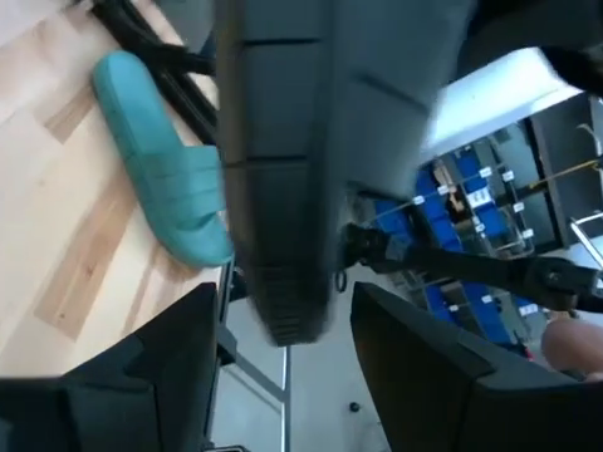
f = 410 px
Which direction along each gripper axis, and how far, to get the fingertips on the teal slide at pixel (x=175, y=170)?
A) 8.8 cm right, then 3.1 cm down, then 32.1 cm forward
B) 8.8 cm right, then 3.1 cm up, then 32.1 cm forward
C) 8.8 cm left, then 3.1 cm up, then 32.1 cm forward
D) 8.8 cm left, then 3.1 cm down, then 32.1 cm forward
D)
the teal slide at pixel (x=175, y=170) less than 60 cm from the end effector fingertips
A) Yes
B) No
A)
